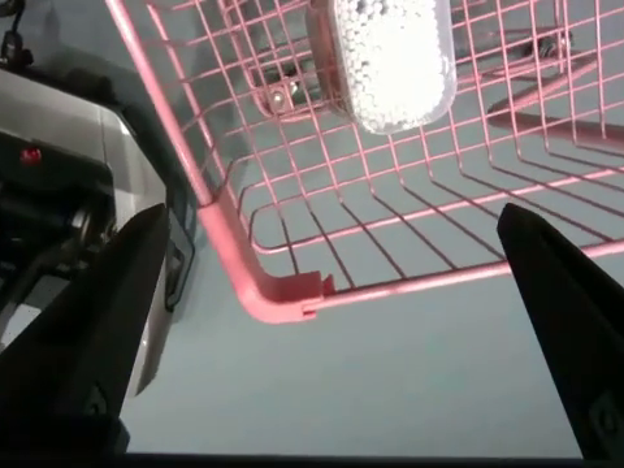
Which sits closer to the camera, the surface at (x=215, y=349) or the pink cart at (x=273, y=293), in this frame? Tell me briefly. -> The pink cart at (x=273, y=293), I think.
Is the surface at (x=389, y=365) less than 2.4 meters away from where the picture was taken? -> yes
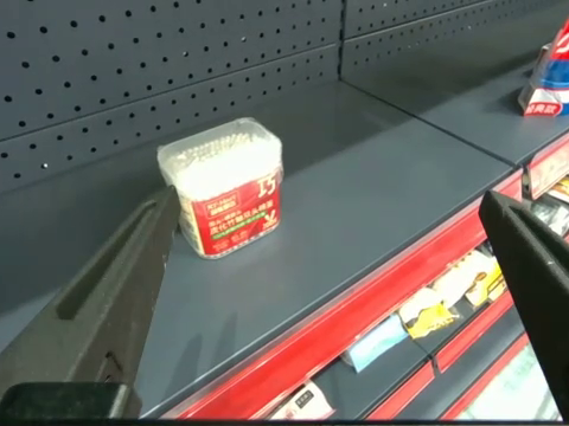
Which sits closer to the camera, the red label at (x=238, y=218) or the surface at (x=301, y=25), in this frame? Tell me briefly. -> The red label at (x=238, y=218), I think.
Is the surface at (x=364, y=282) less than 0.48 meters away from where the picture was taken? -> yes
